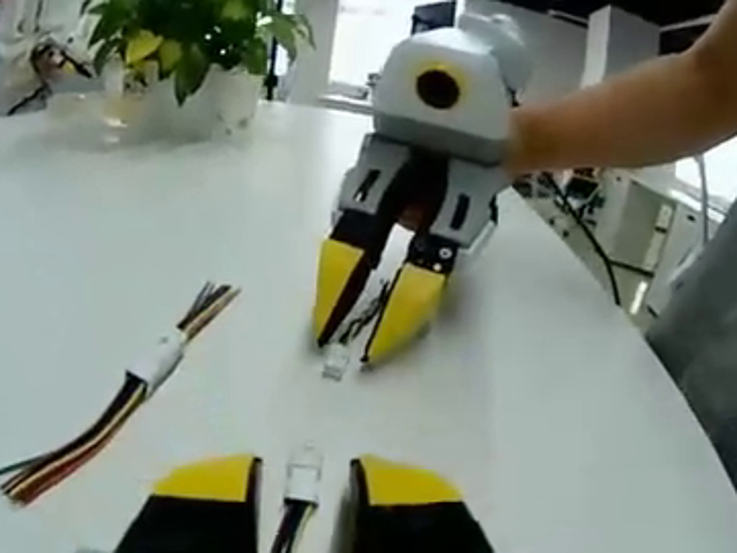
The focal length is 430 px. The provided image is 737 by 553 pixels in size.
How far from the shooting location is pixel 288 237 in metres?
0.315

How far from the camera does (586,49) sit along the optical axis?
4411 millimetres

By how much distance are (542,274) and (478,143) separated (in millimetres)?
170

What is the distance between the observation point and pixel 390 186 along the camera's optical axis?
231 mm

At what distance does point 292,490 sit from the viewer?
0.394 ft

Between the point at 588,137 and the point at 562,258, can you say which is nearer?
the point at 588,137

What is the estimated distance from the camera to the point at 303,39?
2.148 ft

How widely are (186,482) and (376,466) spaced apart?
0.049 m

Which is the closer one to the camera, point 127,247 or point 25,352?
point 25,352

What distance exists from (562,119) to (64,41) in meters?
1.380

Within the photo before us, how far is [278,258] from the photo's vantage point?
279 mm

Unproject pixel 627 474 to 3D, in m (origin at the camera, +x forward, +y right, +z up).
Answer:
(0.148, 0.116, -0.085)

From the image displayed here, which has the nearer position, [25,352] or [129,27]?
[25,352]

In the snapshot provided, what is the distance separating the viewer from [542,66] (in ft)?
15.799

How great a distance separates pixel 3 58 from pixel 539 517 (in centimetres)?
159.2

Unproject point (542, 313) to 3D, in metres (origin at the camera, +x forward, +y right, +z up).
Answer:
(0.279, 0.120, -0.026)

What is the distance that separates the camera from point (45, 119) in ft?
2.424
